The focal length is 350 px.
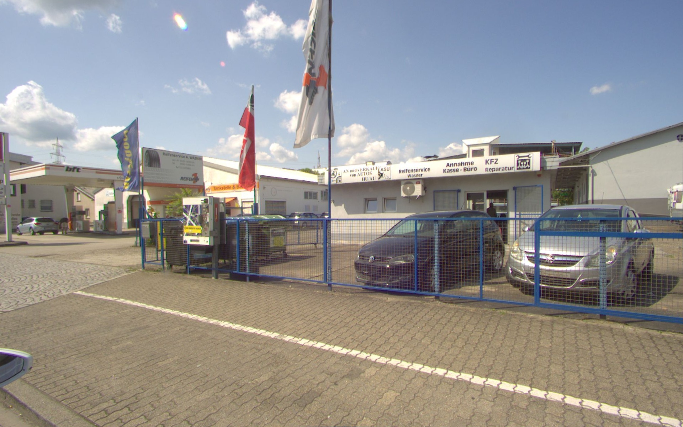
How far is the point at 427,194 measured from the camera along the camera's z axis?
14.9m

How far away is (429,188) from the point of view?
14.8m

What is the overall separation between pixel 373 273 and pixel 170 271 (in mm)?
6122

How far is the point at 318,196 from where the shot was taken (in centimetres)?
3750

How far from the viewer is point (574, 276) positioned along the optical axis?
504 cm

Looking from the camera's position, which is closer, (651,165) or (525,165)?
(525,165)

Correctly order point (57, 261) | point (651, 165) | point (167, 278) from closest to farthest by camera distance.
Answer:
point (167, 278) < point (57, 261) < point (651, 165)

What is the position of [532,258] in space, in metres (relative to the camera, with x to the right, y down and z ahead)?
(2.54, 0.49, 4.67)

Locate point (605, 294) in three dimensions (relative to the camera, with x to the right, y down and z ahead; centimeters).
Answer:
(364, 99, 483)

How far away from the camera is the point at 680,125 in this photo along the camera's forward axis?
24.6 m

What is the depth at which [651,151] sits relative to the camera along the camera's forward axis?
25.8 m

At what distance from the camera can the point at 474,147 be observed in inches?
2914

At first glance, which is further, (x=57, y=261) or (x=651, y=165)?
(x=651, y=165)

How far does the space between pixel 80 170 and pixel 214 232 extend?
80.4 feet

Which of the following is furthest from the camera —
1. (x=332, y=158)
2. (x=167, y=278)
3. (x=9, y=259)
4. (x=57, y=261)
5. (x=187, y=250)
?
(x=9, y=259)

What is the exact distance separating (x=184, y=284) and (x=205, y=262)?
2.60 meters

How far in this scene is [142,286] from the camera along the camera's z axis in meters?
7.07

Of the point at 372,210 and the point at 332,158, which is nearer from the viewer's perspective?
the point at 332,158

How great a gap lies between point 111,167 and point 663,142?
4150cm

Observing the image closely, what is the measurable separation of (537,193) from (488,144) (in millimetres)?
65806

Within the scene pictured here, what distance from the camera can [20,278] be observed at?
8.28 metres

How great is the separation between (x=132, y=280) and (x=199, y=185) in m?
3.97

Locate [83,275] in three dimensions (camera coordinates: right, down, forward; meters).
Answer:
(-6.28, 1.30, 8.49)
